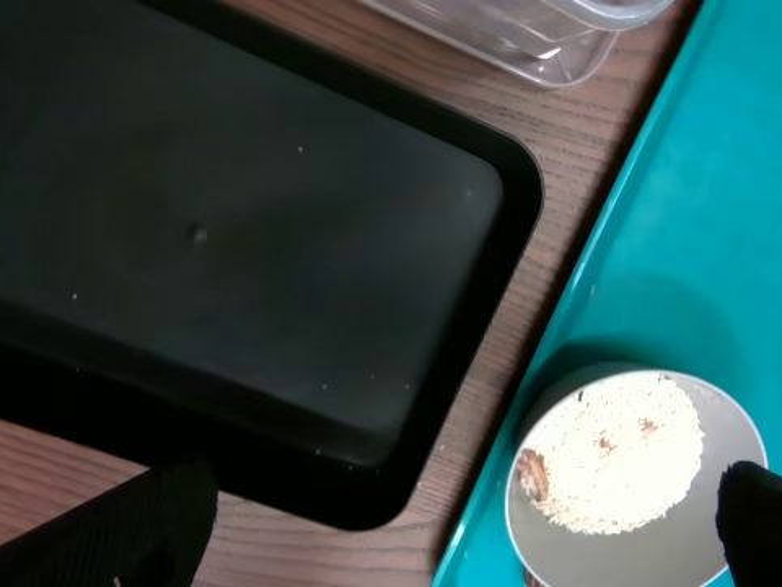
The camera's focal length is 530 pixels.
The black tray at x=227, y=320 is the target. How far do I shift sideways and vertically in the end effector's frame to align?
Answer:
Left by 4.5 inches and down by 1.9 inches
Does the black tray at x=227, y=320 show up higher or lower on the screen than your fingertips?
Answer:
Higher
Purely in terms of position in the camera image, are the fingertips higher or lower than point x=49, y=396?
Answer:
Lower
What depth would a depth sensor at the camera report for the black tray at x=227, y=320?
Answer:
9.9 inches
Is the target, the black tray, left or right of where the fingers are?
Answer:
Left
